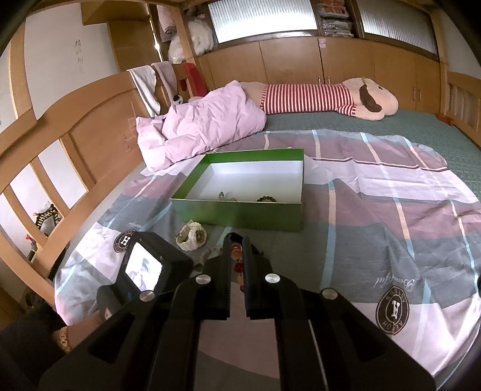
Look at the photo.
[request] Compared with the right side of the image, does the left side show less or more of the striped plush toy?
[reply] Less.
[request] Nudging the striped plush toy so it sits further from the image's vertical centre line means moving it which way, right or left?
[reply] Right.
